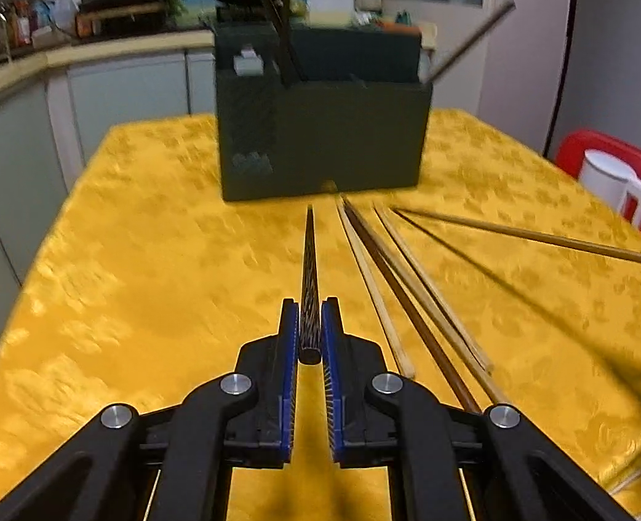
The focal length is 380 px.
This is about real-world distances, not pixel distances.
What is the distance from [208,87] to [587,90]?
7.084 ft

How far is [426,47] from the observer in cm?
102.2

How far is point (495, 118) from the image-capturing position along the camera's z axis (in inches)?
36.52

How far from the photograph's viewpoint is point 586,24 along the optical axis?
4.990 ft

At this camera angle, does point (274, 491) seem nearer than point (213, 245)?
Yes

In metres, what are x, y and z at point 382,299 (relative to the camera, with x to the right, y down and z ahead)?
(0.043, 0.028, 0.261)

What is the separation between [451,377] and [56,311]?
27.0cm

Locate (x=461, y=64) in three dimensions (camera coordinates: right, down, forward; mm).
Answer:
(407, -542, 921)

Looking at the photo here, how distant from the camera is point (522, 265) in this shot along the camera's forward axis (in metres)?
0.302

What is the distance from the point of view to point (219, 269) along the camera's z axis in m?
0.282

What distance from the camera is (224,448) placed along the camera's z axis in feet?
0.210

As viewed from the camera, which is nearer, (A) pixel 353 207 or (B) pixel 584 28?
(A) pixel 353 207

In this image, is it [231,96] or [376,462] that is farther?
[231,96]

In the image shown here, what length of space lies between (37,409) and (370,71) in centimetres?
40.0

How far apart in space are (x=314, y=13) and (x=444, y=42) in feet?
2.222

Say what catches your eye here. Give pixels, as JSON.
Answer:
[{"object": "dark patterned chopstick", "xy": [309, 260]}]

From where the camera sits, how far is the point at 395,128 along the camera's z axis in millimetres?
349

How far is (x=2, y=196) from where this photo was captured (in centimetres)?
63.5
